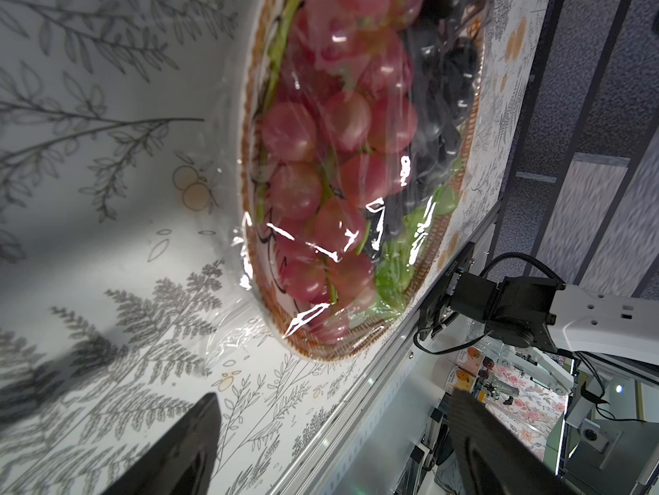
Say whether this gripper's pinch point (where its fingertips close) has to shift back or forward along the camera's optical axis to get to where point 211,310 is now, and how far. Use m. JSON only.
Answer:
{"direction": "forward", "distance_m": 0.028}

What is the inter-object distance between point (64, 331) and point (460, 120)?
165 millimetres

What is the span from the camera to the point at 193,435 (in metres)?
0.078

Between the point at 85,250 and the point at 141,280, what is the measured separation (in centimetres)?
1.9

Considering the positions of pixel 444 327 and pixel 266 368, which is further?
pixel 444 327

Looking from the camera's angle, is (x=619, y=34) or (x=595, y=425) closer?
(x=619, y=34)

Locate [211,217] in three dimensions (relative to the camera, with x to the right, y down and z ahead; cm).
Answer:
(-4.7, -1.1, 11.0)

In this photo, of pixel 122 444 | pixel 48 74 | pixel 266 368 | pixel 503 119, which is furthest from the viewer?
pixel 503 119

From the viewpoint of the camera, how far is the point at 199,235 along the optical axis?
10.9 centimetres

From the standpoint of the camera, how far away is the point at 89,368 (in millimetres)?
94

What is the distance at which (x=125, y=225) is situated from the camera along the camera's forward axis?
0.090m

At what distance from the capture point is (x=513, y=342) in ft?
1.220

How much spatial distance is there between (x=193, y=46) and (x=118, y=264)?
0.070 metres

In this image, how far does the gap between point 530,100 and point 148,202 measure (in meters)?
0.675

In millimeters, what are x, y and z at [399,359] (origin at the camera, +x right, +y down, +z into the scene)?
(93, 140, 371)

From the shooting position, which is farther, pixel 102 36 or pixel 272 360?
pixel 272 360

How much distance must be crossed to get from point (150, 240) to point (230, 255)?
3.3cm

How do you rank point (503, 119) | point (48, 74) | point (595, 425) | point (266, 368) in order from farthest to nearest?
point (595, 425)
point (503, 119)
point (266, 368)
point (48, 74)

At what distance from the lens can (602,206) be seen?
0.531 metres

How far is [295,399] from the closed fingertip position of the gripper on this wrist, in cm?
11.9

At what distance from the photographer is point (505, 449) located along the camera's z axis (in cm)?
6.8

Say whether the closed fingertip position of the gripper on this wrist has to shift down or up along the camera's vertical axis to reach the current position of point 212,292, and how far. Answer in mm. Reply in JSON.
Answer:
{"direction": "up", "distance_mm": 32}

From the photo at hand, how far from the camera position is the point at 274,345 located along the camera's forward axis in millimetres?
164

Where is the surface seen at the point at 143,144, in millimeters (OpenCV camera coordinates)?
(-58, -30, 87)

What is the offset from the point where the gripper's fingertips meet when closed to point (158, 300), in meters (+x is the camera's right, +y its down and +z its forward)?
(-0.065, -0.031, 0.009)

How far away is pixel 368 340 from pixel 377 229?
0.223 feet

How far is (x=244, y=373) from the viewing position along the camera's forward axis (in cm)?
15.2
